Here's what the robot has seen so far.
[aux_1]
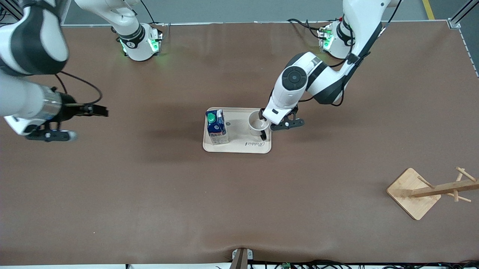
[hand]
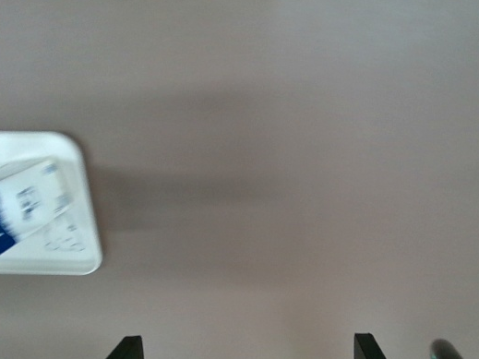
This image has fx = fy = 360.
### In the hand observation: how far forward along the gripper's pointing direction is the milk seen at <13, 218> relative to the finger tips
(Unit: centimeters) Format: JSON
{"estimate_cm": 25.4}

